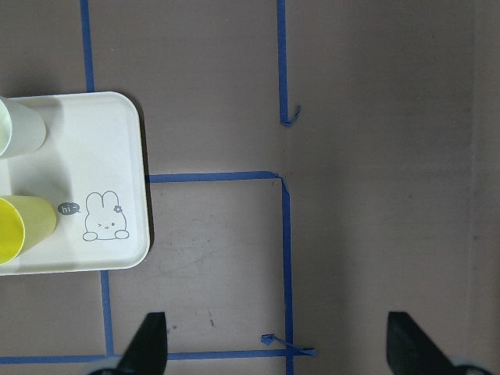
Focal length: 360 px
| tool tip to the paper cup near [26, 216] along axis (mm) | 239 |
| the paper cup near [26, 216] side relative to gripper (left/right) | left |
